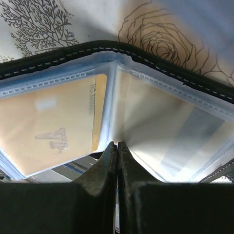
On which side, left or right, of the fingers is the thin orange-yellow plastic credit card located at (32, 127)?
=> For the thin orange-yellow plastic credit card located at (32, 127), it's left.
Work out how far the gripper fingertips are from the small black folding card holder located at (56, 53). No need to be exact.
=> About 8 centimeters straight-line.
